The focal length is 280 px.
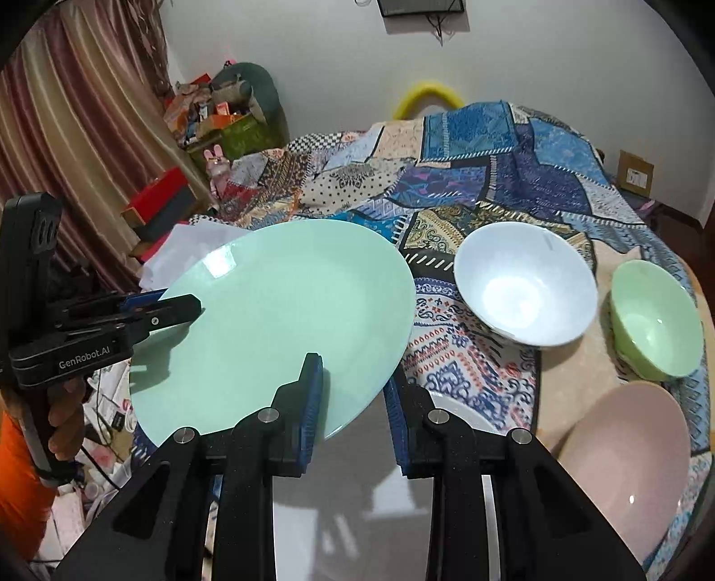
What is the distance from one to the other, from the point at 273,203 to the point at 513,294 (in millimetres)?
721

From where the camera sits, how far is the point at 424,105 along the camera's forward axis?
116.9cm

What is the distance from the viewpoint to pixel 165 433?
10.7 cm

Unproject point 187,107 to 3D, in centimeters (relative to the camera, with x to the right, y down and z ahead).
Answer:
(-102.4, -113.5, 118.7)

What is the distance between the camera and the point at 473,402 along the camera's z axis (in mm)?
183

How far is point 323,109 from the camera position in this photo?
52.88 inches

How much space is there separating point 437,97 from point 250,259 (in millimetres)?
1403

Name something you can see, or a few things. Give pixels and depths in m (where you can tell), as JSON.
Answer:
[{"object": "mint-green plate", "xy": [276, 314], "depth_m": 0.159}, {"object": "white plate", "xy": [460, 411]}, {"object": "white bowl", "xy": [525, 287], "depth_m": 0.242}, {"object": "pink dish", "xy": [627, 467]}, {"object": "patchwork cloth", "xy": [514, 178], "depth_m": 0.420}, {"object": "small green bowl", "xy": [654, 317]}]

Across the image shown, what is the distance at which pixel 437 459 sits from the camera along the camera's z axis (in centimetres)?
6.3

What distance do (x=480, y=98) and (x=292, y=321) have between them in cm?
145.3

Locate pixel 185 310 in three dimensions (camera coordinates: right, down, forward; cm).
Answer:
(-11.4, 1.2, 15.9)

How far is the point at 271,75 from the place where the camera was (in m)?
1.203

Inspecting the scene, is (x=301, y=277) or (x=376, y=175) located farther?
(x=376, y=175)

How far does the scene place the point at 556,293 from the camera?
21.8cm

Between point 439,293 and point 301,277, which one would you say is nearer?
point 301,277

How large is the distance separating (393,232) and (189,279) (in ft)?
0.782

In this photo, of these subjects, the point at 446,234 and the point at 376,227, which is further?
the point at 376,227

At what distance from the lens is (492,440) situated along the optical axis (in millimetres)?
69
